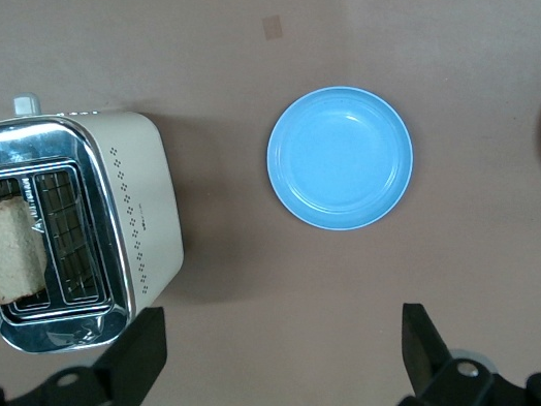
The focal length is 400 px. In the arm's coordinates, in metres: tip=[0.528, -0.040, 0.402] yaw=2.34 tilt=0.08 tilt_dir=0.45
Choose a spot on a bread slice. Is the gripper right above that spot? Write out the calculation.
Bread slice: at (11, 250)
Spot straight below the gripper: (311, 159)
Offset right in the image ≈ -0.293 m
Offset up in the image ≈ -0.056 m
Image right, in the arm's axes = (cos(yaw), sin(yaw)) = (cos(2.34), sin(2.34)) = (-0.696, 0.718)
Image up, in the arm's axes = (-sin(yaw), cos(yaw)) = (-0.718, -0.696)
Move = offset right × image right + offset up × image up = -0.293 × (-0.696, 0.718) + (-0.056) × (-0.718, -0.696) = (0.244, -0.171) m
Target = tip + move = (0.528, -0.040) + (0.244, -0.171) = (0.772, -0.211) m
Distance to move = √(0.244² + (-0.171)²) = 0.298 m
Lined up (within 0.02 m)? 0.298 ≥ 0.02, so no
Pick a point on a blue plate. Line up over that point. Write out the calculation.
Blue plate: at (340, 148)
Spot straight below the gripper: (311, 159)
Offset right in the image ≈ 0.039 m
Offset up in the image ≈ 0.015 m
Image right, in the arm's axes = (cos(yaw), sin(yaw)) = (cos(2.34), sin(2.34)) = (-0.696, 0.718)
Image up, in the arm's axes = (-sin(yaw), cos(yaw)) = (-0.718, -0.696)
Move = offset right × image right + offset up × image up = 0.039 × (-0.696, 0.718) + 0.015 × (-0.718, -0.696) = (-0.038, 0.018) m
Target = tip + move = (0.528, -0.040) + (-0.038, 0.018) = (0.490, -0.022) m
Distance to move = √((-0.038)² + 0.018²) = 0.042 m
Lined up before moving (within 0.02 m)? 0.042 ≥ 0.02, so no
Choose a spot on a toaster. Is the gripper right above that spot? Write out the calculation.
Toaster: at (89, 170)
Spot straight below the gripper: (311, 159)
Offset right in the image ≈ -0.215 m
Offset up in the image ≈ 0.020 m (measured parallel to the ground, though from here the point appears below the landing spot)
Image right, in the arm's axes = (cos(yaw), sin(yaw)) = (cos(2.34), sin(2.34)) = (-0.696, 0.718)
Image up, in the arm's axes = (-sin(yaw), cos(yaw)) = (-0.718, -0.696)
Move = offset right × image right + offset up × image up = -0.215 × (-0.696, 0.718) + 0.020 × (-0.718, -0.696) = (0.135, -0.168) m
Target = tip + move = (0.528, -0.040) + (0.135, -0.168) = (0.663, -0.208) m
Distance to move = √(0.135² + (-0.168)²) = 0.216 m
Lined up (within 0.02 m)? 0.216 ≥ 0.02, so no
